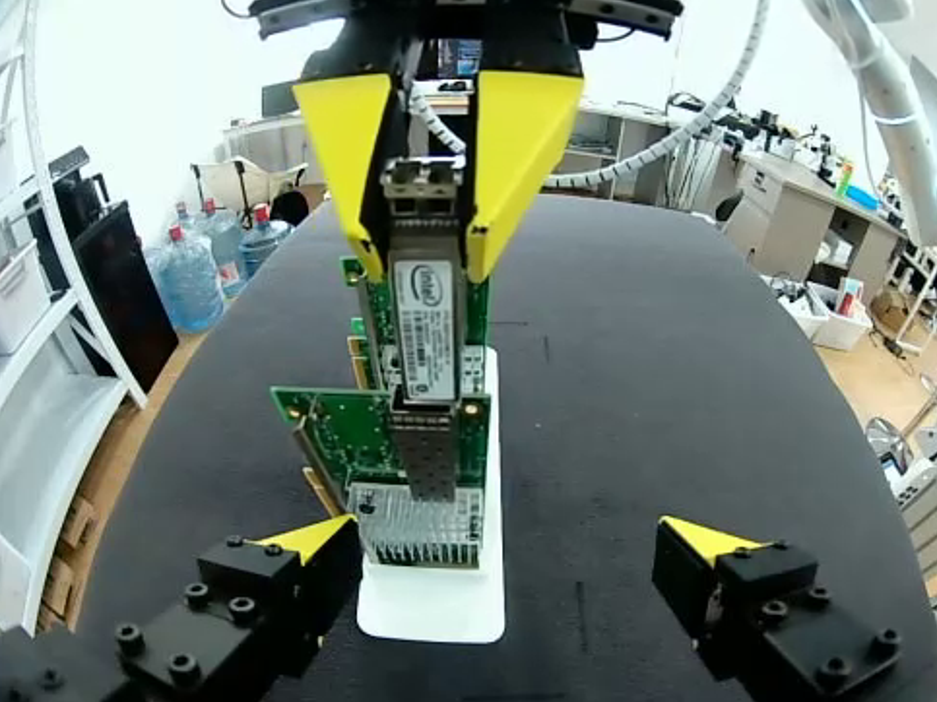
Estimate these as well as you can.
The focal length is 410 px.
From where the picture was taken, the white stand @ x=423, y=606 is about 192 mm away.
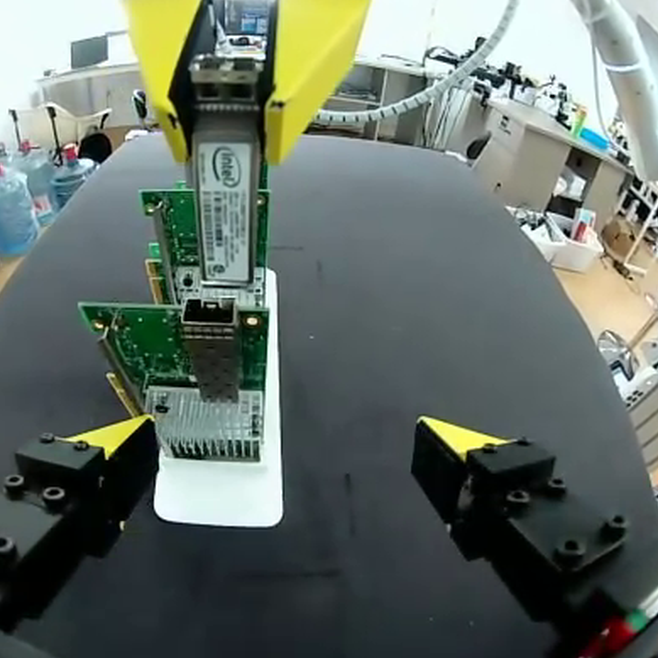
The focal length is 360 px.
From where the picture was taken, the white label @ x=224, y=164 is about 82 mm away.
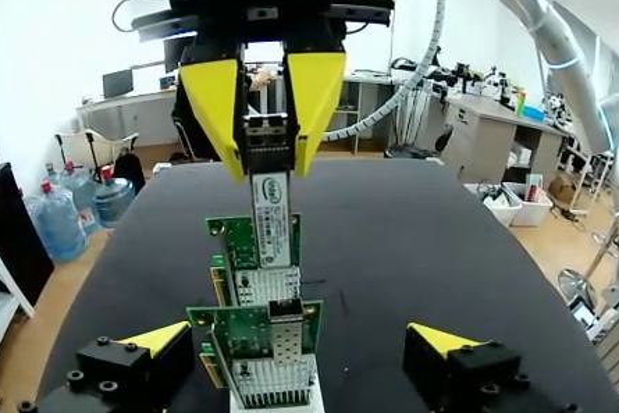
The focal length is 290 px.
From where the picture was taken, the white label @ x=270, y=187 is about 125 mm away.
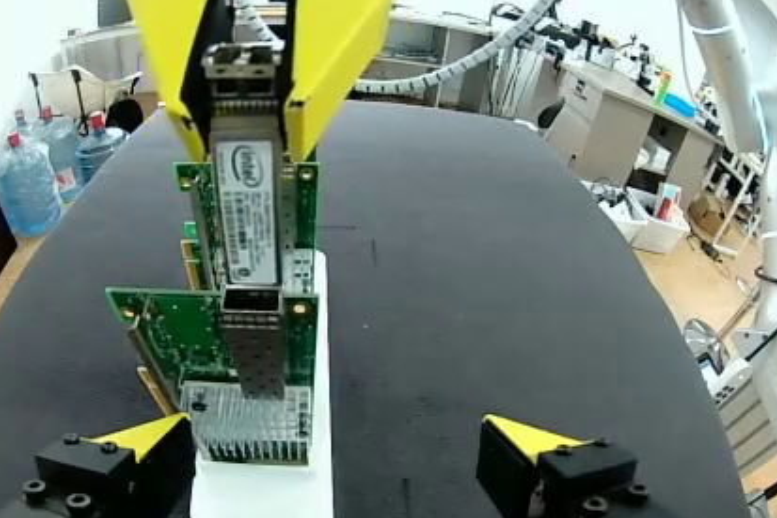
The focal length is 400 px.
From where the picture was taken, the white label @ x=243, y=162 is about 84 mm away.
